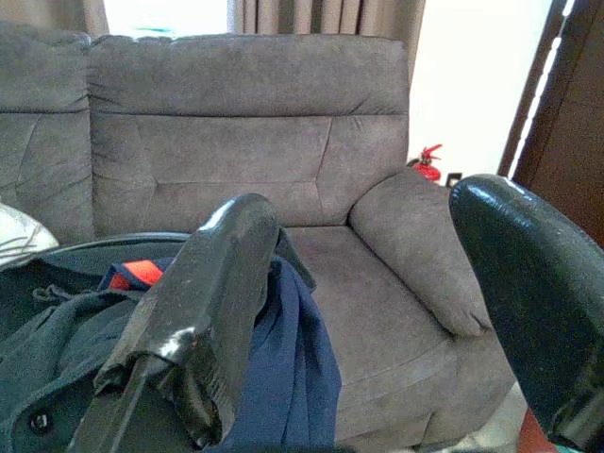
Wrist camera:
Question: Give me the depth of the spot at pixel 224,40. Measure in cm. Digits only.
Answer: 102.3

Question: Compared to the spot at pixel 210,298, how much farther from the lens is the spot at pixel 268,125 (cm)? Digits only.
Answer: 97.6

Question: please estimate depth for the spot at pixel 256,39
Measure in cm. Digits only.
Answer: 104.0

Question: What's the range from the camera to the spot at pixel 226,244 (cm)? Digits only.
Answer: 7.1

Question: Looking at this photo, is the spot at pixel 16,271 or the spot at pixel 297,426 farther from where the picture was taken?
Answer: spot at pixel 16,271

